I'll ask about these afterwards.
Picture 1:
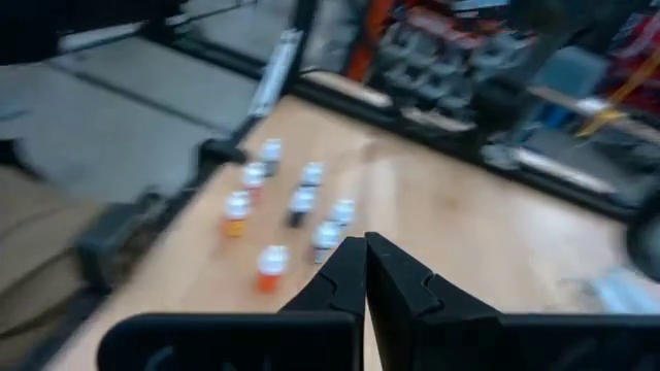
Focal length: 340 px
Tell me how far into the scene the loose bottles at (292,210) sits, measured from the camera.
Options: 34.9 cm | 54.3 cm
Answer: 34.9 cm
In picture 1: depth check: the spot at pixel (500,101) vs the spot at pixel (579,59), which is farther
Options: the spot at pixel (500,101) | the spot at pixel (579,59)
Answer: the spot at pixel (579,59)
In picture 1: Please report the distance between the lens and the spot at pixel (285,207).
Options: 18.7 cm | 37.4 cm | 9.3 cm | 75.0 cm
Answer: 37.4 cm
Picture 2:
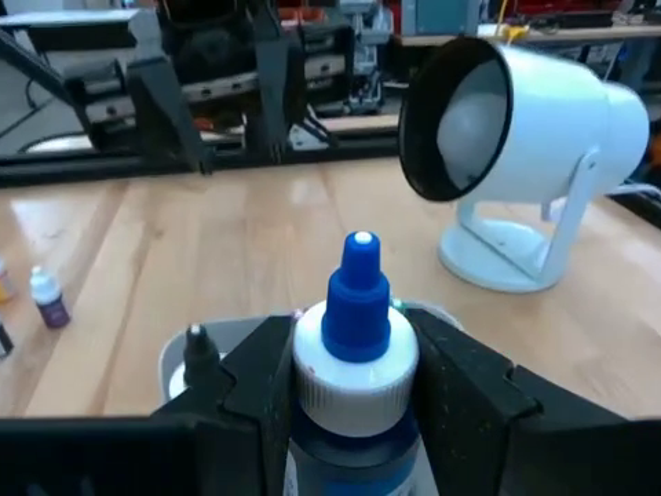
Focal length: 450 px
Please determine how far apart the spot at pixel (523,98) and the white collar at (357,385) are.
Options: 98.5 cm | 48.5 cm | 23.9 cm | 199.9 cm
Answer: 23.9 cm
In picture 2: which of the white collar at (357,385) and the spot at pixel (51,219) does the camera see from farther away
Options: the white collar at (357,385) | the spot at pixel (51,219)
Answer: the spot at pixel (51,219)
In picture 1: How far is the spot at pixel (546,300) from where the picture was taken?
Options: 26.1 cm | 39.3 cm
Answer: 39.3 cm
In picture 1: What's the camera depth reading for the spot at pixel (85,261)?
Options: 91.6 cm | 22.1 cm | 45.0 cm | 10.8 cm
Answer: 22.1 cm
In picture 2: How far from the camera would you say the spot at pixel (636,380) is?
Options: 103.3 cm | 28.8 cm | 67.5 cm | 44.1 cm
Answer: 28.8 cm
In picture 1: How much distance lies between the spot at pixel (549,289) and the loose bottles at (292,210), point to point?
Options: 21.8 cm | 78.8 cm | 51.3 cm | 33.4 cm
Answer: 33.4 cm
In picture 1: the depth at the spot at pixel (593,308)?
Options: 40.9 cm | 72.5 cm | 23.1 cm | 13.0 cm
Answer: 40.9 cm
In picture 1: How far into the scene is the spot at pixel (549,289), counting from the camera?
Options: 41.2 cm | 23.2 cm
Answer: 41.2 cm
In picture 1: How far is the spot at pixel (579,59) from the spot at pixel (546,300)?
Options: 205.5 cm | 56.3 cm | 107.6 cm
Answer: 205.5 cm
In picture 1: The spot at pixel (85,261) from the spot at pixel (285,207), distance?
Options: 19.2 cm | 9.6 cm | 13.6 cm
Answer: 19.2 cm
